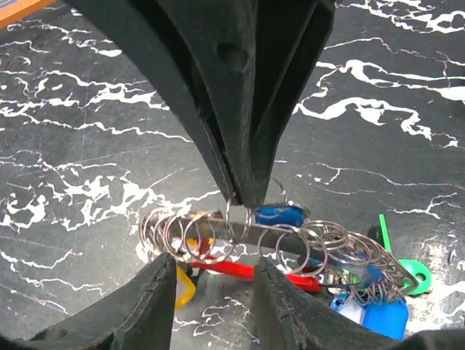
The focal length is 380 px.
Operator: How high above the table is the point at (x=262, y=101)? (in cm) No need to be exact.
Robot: 15 cm.
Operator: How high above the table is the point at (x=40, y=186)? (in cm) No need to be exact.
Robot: 0 cm.
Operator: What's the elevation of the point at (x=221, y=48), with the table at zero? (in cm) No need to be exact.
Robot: 18 cm.
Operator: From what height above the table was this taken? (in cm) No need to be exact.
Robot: 25 cm.
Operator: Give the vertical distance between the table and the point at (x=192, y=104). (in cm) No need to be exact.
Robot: 16 cm.
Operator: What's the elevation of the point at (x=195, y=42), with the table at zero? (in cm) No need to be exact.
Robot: 18 cm.
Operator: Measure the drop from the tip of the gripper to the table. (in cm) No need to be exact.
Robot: 11 cm.
